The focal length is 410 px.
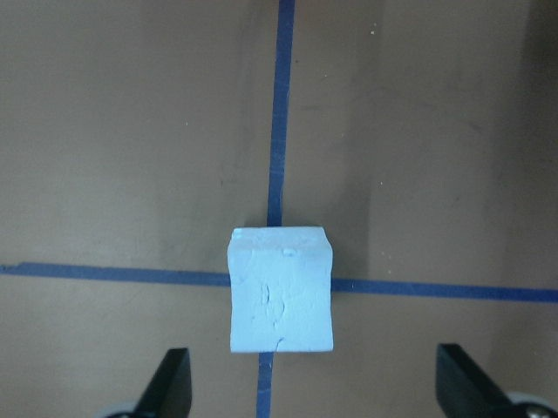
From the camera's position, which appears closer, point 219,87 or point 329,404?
point 219,87

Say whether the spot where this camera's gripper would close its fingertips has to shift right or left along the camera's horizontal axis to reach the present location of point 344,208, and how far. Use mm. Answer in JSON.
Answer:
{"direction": "right", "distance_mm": 31}

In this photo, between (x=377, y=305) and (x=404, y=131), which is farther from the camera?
(x=377, y=305)

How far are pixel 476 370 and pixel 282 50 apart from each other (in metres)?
0.206

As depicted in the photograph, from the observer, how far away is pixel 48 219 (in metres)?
0.270

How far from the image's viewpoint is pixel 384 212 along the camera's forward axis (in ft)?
0.898

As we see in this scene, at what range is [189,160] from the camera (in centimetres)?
26.5

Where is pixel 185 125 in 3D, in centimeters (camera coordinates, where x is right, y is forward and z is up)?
(-6.1, 26.1, 5.4)

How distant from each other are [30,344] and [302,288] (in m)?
0.205

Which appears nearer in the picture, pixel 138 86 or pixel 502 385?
pixel 138 86

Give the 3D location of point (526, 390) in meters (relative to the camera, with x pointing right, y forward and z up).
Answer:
(0.182, 0.298, -0.135)

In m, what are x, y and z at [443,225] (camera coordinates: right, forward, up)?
(0.111, 0.276, -0.012)

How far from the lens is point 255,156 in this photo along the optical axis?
26.5 cm

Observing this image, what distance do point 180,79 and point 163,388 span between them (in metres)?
0.195

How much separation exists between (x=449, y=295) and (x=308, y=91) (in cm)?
17.1

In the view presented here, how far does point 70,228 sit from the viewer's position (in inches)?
10.68

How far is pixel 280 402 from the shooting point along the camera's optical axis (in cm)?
29.6

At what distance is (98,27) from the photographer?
250 millimetres

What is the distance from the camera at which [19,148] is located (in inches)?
10.30

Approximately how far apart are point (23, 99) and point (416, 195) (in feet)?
0.858

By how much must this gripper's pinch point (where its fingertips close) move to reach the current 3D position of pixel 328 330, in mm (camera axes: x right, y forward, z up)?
(15, 68, -11)

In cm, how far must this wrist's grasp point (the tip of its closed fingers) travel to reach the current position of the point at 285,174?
13.5

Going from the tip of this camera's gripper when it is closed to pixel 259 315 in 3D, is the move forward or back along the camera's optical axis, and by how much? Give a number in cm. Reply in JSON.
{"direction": "forward", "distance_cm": 6.6}

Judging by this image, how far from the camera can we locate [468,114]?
0.864 ft

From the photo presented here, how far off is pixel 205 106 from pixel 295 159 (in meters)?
0.067
